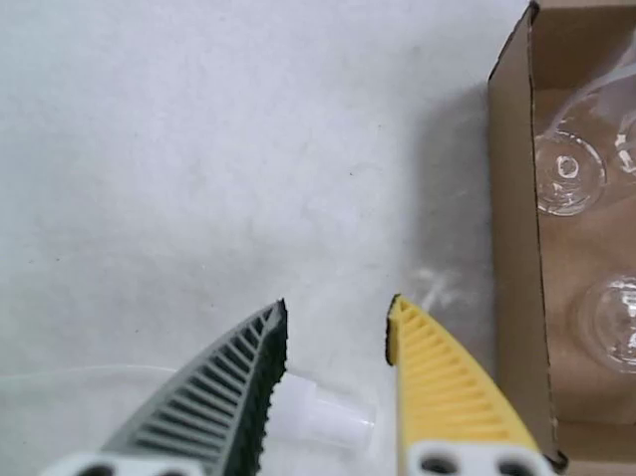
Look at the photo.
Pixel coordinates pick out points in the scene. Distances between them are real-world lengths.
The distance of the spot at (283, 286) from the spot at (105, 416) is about 3 in.
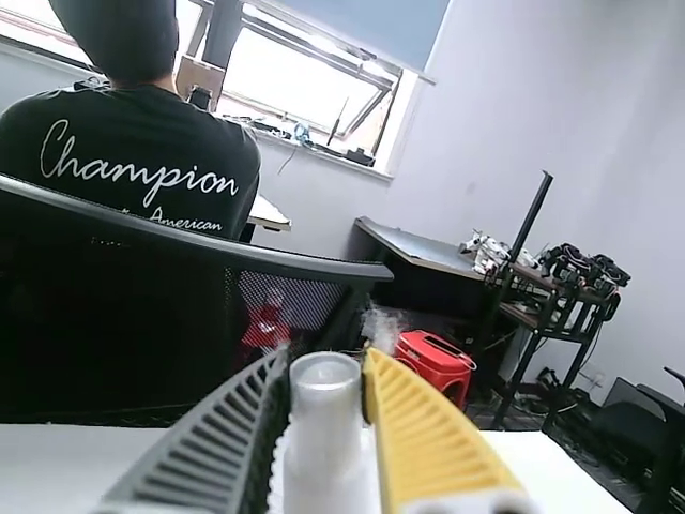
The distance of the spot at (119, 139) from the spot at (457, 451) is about 29 in.
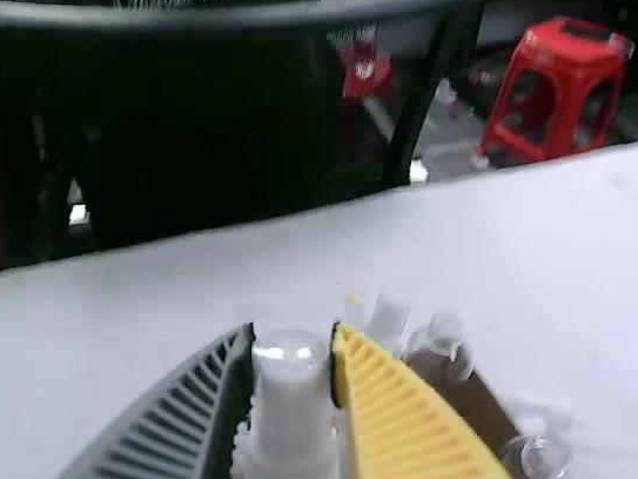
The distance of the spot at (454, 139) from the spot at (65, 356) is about 63 in.
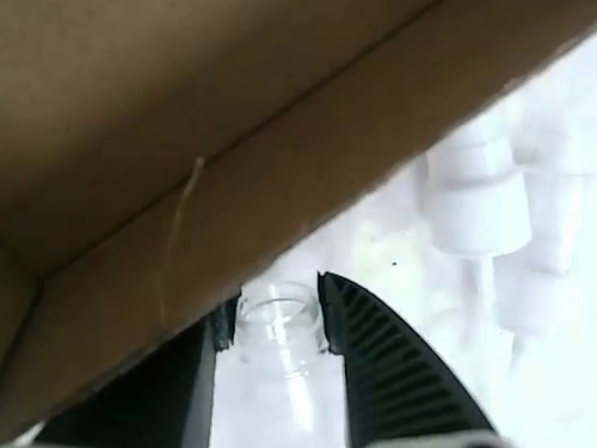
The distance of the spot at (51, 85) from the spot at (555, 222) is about 6 in.
